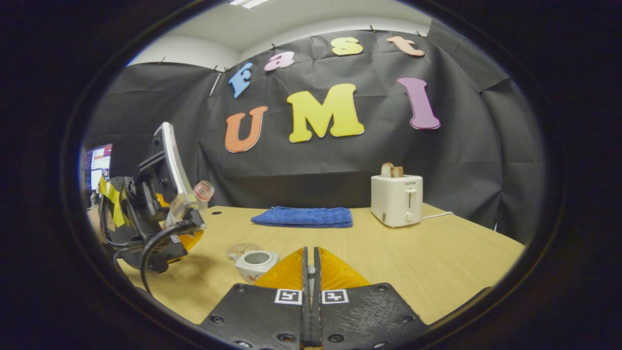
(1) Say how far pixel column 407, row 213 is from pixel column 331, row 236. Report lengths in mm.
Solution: roughly 234 mm
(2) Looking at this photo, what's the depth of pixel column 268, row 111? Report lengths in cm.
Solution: roughly 78.4 cm
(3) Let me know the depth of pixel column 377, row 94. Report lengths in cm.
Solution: roughly 57.8 cm
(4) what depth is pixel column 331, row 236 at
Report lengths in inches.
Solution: roughly 16.1 in
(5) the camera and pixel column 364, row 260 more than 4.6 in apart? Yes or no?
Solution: yes
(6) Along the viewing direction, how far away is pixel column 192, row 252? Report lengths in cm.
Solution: roughly 26.4 cm
